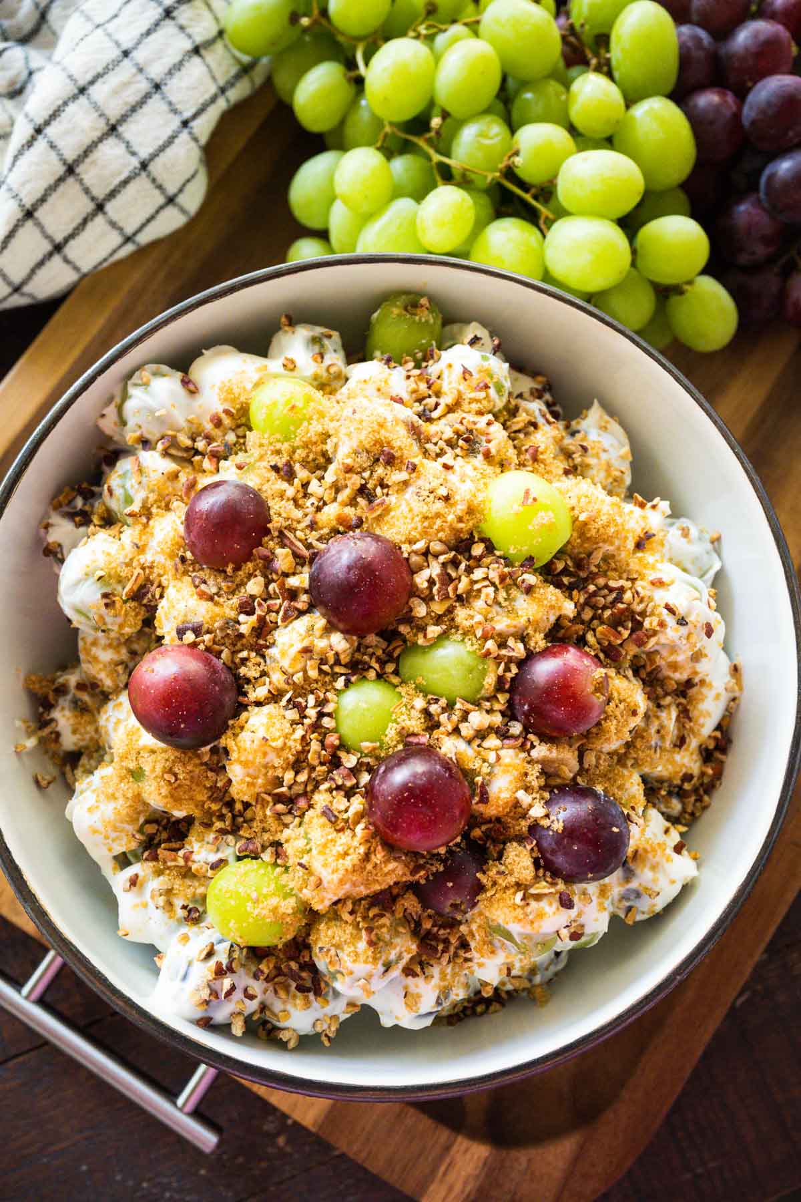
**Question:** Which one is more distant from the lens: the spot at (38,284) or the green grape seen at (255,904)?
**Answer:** the spot at (38,284)

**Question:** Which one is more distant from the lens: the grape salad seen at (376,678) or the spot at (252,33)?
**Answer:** the spot at (252,33)

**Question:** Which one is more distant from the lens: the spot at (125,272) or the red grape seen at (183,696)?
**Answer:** the spot at (125,272)

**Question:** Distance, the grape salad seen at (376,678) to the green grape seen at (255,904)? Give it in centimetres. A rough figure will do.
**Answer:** 5 centimeters

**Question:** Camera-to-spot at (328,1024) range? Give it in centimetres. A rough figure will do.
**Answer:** 31 centimeters

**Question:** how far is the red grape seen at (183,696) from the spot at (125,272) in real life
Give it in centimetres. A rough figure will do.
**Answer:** 14 centimeters

